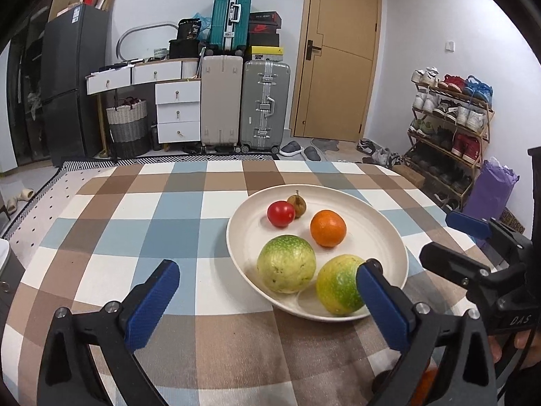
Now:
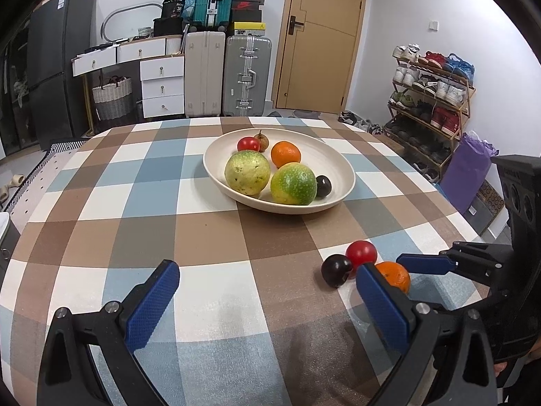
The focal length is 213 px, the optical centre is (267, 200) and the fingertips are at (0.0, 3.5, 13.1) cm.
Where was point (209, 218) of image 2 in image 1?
[238, 326]
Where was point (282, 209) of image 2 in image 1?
[332, 320]
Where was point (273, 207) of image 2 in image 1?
[321, 319]
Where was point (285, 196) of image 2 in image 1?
[338, 307]
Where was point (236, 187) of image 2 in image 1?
[272, 288]
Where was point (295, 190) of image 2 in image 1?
[351, 300]
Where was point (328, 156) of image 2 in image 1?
[375, 223]
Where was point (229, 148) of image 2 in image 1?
[256, 213]
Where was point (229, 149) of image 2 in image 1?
[256, 215]
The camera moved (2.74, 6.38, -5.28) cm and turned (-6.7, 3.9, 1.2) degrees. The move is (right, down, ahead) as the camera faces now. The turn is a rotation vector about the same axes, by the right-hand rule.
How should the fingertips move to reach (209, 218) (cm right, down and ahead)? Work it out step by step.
Match in image 1: (238, 326)
Lens distortion: too large to triangulate
Depth ≈ 21.1 cm
Right of the camera ≈ -5.9 cm
Down from the camera ≈ 1.8 cm
From the fingertips = (right, down, depth) - fingertips = (-5.9, 1.8, 21.1) - (0.0, 3.5, 13.1) = (-5.9, -1.7, 8.0) cm
Between the fingers? no
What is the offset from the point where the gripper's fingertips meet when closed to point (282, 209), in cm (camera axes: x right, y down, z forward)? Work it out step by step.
Match in image 1: (332, 320)
Lens distortion: too large to triangulate
Depth ≈ 19.8 cm
Right of the camera = (x - centre x) · depth / focal length = (282 - 267) · 19.8 / 213 = 1.4 cm
Down from the camera = (y - centre y) · depth / focal length = (209 - 200) · 19.8 / 213 = 0.8 cm
From the fingertips = (right, down, depth) - fingertips = (1.4, 0.8, 19.8) - (0.0, 3.5, 13.1) = (1.4, -2.7, 6.7) cm
Between the fingers? no
